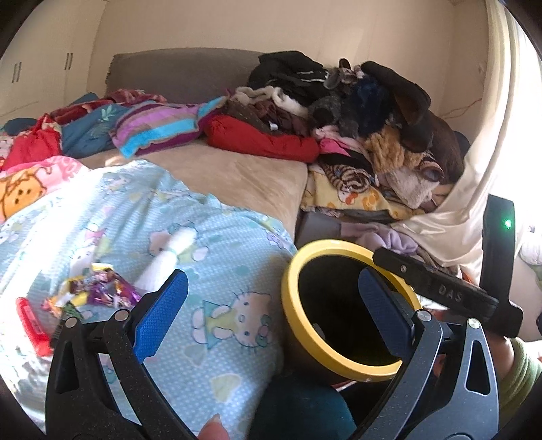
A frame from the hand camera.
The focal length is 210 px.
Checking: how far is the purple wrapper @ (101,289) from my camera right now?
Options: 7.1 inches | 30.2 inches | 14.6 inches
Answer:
7.1 inches
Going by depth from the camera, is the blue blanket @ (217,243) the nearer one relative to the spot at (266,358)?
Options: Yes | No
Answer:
No
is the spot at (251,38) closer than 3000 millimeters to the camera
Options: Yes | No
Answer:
Yes
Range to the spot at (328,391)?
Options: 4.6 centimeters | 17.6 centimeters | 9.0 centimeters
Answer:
17.6 centimeters
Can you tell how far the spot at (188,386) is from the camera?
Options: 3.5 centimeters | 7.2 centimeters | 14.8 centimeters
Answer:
14.8 centimeters
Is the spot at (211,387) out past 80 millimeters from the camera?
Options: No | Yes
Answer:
Yes
